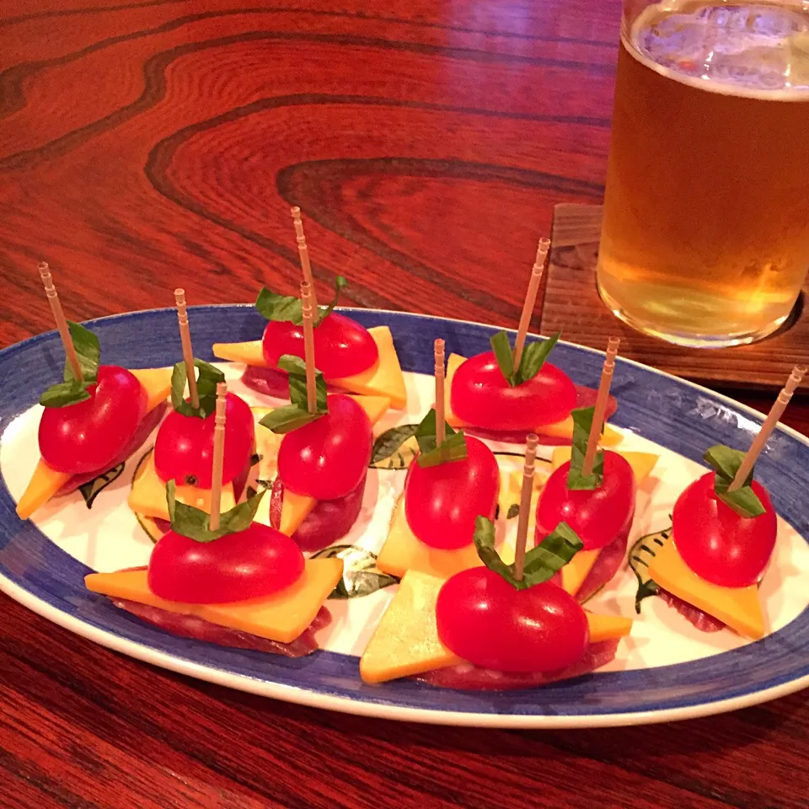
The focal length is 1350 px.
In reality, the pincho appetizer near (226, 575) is 0.05 m wide.
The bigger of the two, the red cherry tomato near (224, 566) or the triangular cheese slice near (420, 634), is the triangular cheese slice.
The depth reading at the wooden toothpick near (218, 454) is 0.27 m.
